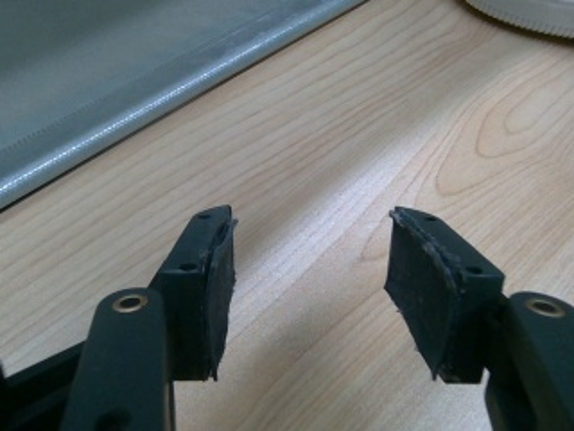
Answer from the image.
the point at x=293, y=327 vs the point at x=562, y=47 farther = point at x=562, y=47
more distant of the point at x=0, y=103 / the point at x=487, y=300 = point at x=0, y=103
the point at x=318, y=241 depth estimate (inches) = 6.0
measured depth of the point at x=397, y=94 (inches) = 7.7
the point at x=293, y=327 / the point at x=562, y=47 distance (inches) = 8.4
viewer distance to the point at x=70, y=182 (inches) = 6.3
